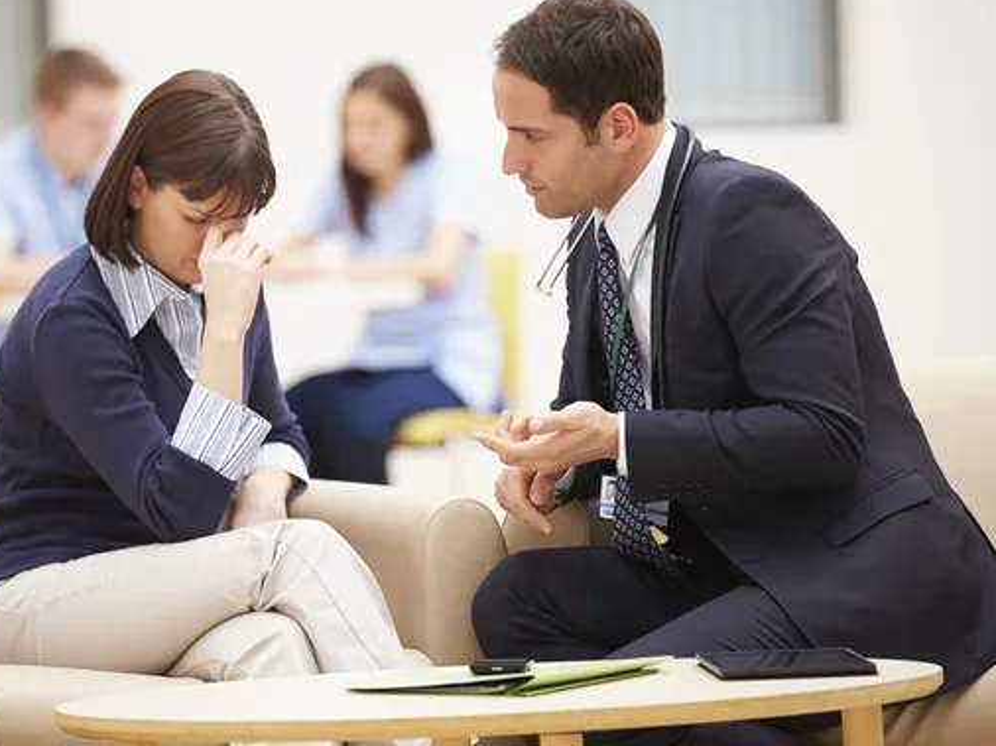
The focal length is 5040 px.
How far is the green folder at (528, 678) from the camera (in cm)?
513.0
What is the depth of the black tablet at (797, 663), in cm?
516.1
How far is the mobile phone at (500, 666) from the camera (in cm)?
515.7
